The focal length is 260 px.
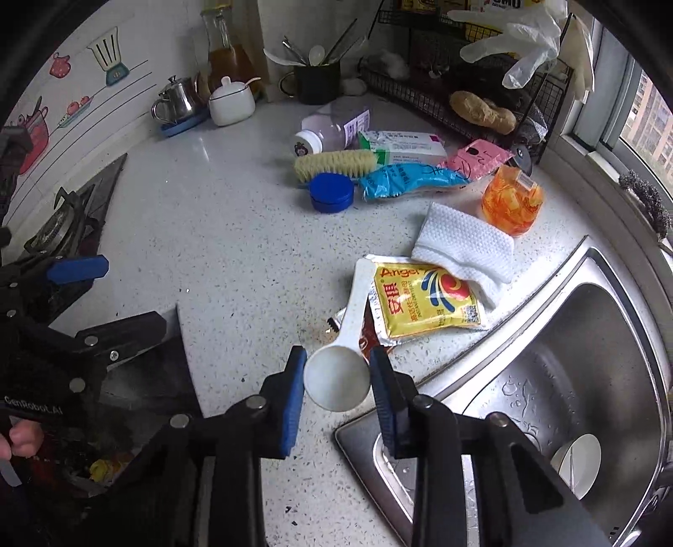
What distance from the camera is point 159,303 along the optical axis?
0.654 ft

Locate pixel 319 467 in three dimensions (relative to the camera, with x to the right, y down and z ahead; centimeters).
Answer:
(-1.2, 11.4, 13.4)

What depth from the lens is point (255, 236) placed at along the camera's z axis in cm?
23.3

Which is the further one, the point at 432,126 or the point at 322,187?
the point at 432,126

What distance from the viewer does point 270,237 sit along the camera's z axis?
0.23 meters

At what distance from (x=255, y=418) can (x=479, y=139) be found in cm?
36.3

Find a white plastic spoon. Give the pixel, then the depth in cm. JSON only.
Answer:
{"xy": [337, 378], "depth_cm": 11.3}

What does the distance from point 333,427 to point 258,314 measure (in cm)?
10.2

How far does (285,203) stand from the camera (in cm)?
25.5

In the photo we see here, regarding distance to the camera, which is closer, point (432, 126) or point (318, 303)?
point (318, 303)

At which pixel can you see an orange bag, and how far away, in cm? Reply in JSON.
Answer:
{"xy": [511, 201], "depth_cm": 19.4}

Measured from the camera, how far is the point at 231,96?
1.099 feet

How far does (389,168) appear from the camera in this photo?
240mm

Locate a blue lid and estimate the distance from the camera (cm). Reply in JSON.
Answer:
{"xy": [332, 191], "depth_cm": 23.4}

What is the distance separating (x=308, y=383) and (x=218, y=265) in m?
0.16

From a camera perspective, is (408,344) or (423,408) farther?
(408,344)

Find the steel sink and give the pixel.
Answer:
[588,337]

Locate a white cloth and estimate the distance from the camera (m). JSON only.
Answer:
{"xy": [463, 244], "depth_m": 0.212}

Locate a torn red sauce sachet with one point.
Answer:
(366, 332)

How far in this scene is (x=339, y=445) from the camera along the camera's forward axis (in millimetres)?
141

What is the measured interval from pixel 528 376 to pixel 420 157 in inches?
10.16

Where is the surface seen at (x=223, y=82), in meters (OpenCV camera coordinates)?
(-0.208, -0.376, 0.319)

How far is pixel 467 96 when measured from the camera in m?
0.23
